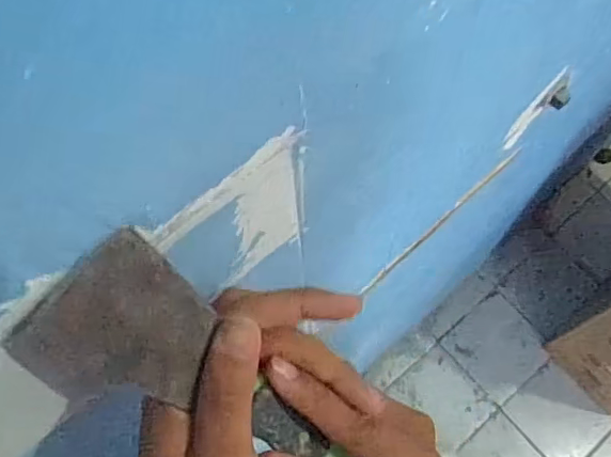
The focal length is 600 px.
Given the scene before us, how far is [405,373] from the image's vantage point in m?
1.43

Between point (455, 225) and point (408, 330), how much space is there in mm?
270

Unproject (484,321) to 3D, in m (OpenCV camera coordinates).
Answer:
(0.428, 0.223, 1.440)

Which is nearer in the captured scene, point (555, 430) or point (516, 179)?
point (516, 179)

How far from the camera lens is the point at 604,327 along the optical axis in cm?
117.7

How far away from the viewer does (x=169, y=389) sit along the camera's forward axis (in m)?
0.23

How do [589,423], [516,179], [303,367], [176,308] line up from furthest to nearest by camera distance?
[589,423]
[516,179]
[303,367]
[176,308]

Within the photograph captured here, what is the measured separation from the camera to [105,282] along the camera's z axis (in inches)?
8.01

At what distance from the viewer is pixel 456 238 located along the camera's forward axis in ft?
4.59

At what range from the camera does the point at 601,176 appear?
1592 millimetres

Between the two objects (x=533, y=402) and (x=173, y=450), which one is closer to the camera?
(x=173, y=450)

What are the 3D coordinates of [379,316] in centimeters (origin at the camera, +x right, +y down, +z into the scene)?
(17.3, 20.5, 140.9)

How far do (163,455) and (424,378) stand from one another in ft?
4.11

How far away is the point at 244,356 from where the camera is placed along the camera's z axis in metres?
0.23

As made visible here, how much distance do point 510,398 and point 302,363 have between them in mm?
1302

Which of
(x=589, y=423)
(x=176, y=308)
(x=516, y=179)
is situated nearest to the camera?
(x=176, y=308)

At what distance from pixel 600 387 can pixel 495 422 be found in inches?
9.72

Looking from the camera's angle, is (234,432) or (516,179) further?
(516,179)

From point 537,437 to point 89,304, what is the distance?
1412 millimetres

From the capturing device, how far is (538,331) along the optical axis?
4.646ft

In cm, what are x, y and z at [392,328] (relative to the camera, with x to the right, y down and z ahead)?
(20.3, 23.2, 141.1)

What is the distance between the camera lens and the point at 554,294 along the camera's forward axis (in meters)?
1.46

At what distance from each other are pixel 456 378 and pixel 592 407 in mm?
307
